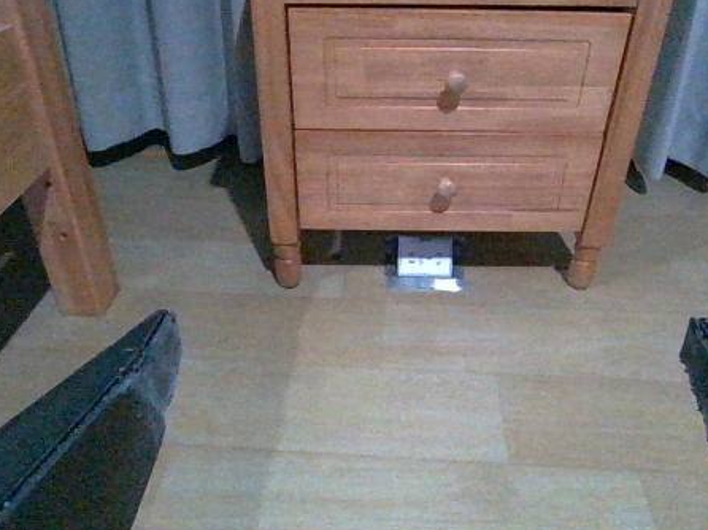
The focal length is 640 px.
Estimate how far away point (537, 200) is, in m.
0.787
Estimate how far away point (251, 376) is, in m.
0.765
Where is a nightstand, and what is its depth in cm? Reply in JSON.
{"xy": [459, 45], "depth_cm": 68.4}
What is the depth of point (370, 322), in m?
0.849
